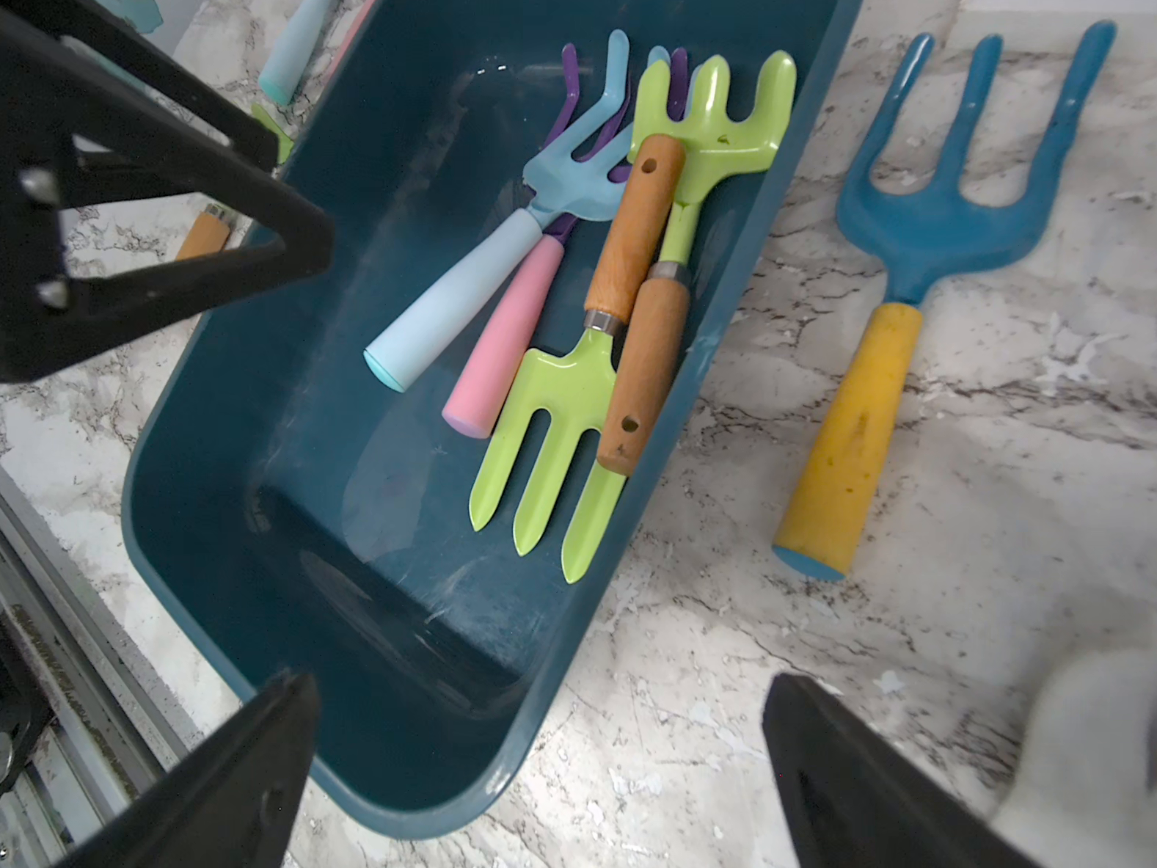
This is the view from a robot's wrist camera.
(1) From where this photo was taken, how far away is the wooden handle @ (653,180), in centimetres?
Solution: 21 cm.
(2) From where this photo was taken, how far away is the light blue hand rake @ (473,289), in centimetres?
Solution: 22 cm.
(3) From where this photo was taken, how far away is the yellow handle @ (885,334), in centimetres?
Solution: 19 cm.
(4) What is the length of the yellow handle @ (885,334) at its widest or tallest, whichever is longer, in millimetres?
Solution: 102 mm.
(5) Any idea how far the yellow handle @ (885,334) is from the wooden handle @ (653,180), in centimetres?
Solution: 11 cm.
